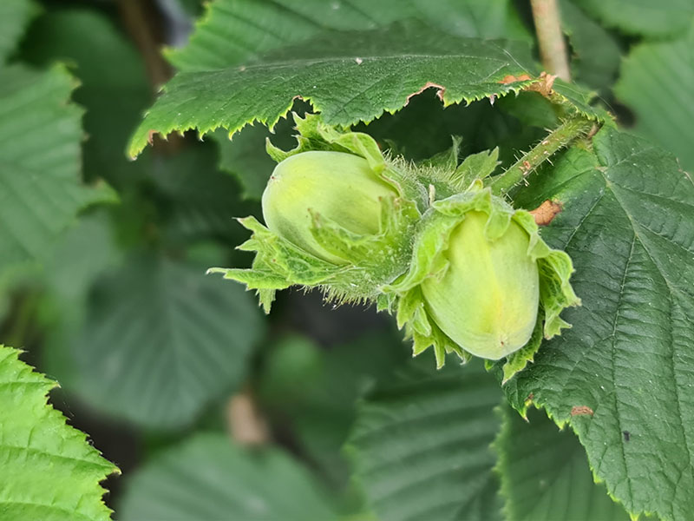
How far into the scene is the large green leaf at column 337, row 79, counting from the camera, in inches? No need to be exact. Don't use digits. Five inches
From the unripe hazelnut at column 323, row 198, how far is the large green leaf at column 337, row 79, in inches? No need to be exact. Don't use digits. One inch
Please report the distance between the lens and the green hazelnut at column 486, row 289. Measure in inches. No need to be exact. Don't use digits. Five inches
